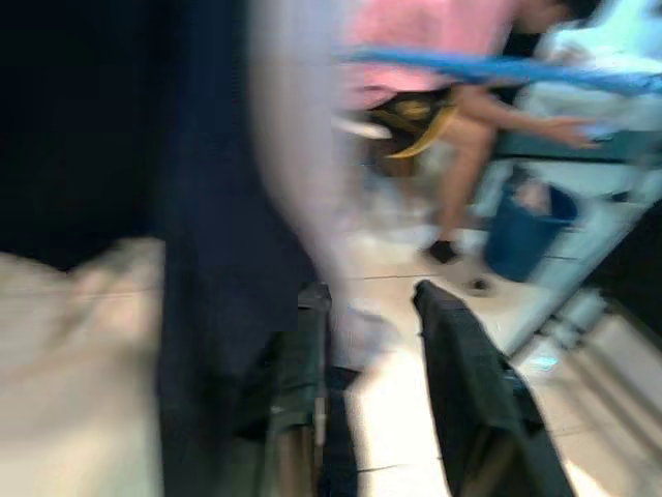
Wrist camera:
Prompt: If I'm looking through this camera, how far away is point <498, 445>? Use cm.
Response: ~6.3 cm

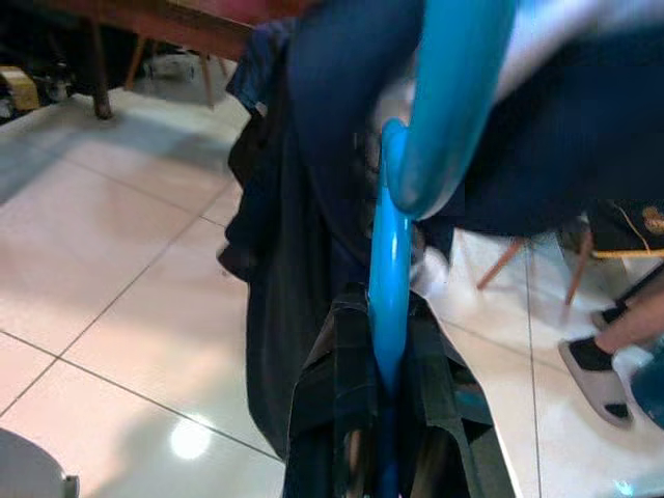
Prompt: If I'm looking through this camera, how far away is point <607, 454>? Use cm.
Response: ~94.2 cm

